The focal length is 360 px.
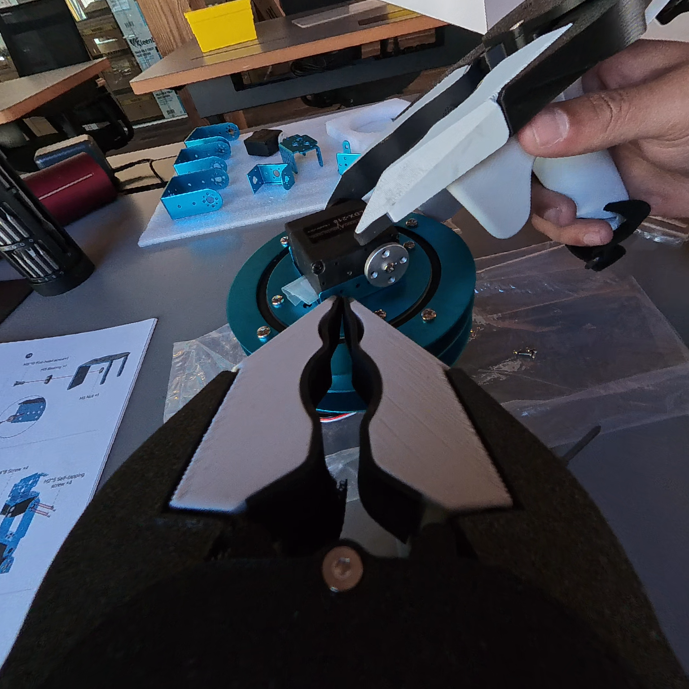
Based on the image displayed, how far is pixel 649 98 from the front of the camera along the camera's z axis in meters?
0.135

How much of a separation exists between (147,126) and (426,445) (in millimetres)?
4707

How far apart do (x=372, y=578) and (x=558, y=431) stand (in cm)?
16.6

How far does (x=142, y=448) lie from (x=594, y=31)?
17.6cm

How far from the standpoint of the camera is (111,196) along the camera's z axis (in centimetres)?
47.3

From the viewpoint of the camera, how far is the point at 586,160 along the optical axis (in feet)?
0.561

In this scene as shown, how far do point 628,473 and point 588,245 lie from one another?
123 millimetres

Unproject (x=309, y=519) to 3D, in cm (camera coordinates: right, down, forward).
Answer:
(-1.6, 8.0, 16.8)

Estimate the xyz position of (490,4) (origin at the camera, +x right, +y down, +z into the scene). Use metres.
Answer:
(0.188, -0.436, 0.450)

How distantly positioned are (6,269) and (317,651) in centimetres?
53.4

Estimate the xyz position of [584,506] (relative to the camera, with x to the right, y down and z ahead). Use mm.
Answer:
(42, 29, 64)

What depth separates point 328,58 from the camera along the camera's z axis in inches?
42.97

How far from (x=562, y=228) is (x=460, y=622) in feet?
0.679

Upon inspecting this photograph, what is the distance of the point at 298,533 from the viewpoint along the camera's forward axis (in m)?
0.165

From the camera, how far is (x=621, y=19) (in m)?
0.113

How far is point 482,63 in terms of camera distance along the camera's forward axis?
169 mm

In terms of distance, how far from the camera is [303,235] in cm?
15.8

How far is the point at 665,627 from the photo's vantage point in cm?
13.2
